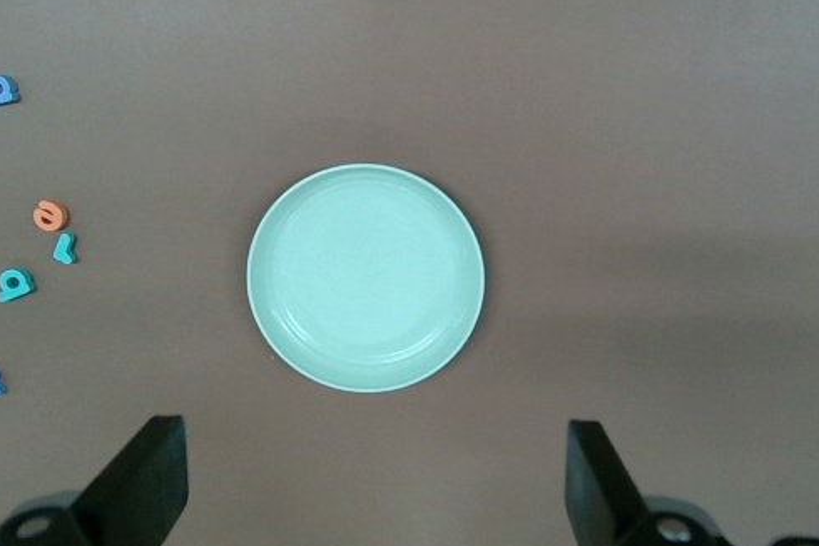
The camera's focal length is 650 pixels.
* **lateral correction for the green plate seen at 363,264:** Left
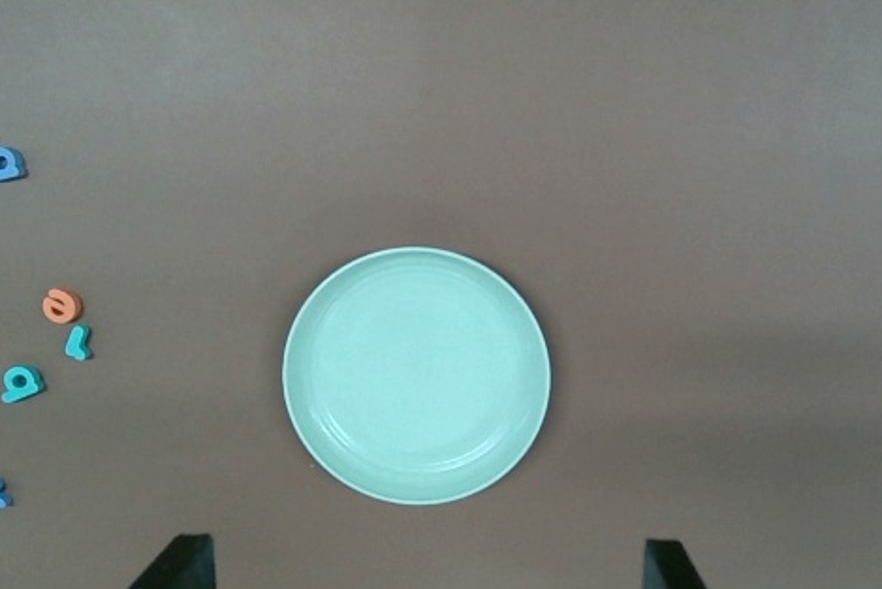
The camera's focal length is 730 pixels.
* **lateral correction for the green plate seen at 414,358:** Left
